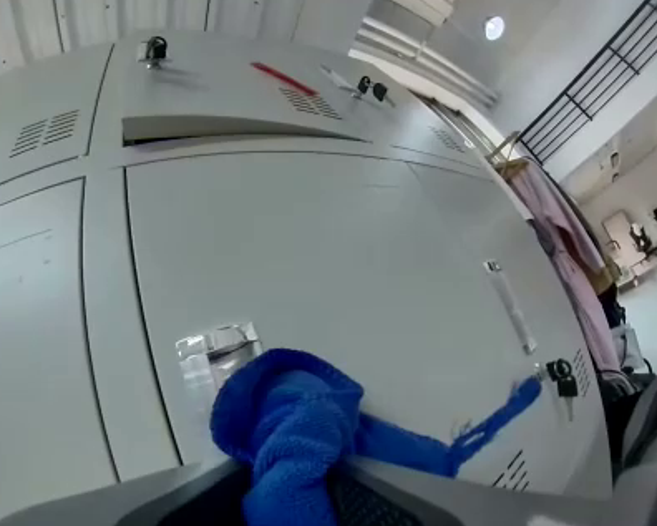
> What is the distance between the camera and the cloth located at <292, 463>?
6.8 cm
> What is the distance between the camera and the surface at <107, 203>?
12.8 cm
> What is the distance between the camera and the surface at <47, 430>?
5.0 cm
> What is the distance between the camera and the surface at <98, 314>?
9.1 cm
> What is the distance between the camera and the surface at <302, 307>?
14.2 cm
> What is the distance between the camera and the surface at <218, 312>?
12.0 cm
